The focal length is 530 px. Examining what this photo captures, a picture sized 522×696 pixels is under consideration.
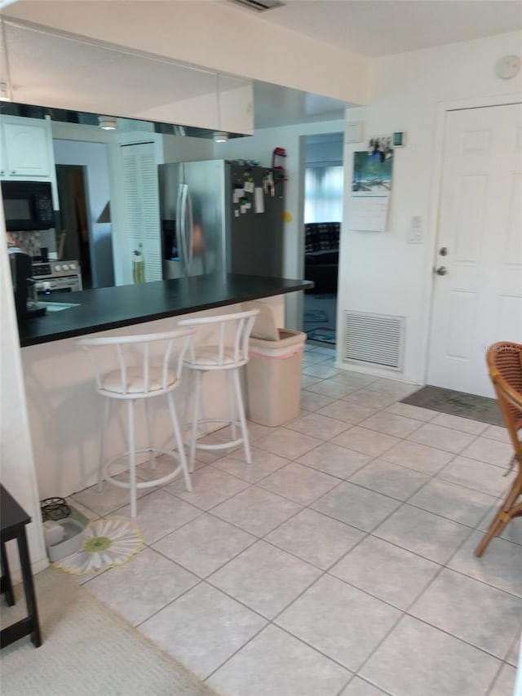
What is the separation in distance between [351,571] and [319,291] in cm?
602

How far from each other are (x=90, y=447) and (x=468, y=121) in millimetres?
3323

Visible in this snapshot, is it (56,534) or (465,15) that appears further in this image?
(465,15)

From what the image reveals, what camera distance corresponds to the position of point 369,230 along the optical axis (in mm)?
4363

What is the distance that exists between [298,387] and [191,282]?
3.38 ft

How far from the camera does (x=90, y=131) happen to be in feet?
17.6

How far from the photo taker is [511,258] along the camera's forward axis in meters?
3.76

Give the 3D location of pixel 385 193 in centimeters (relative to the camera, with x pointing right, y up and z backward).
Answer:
(99, 122, -423)

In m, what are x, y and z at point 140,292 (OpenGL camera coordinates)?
(-0.73, 0.34, -3.24)

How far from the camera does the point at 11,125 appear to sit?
4.22 meters

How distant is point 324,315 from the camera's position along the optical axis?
676cm

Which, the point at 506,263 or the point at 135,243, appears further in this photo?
the point at 135,243

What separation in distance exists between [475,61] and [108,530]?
12.2ft

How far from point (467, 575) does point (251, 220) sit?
3.72 metres

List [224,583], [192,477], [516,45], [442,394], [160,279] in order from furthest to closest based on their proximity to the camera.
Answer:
[160,279] > [442,394] > [516,45] > [192,477] > [224,583]

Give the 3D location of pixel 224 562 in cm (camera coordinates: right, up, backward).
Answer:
(-15, -89, -221)

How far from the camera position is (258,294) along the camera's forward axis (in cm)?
315

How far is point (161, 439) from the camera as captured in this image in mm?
3193

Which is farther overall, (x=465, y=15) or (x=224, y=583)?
(x=465, y=15)

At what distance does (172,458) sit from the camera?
3135 mm

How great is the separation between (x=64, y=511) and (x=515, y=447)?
1.95m

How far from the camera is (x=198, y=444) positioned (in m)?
3.13

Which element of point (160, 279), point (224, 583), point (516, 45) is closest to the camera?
point (224, 583)
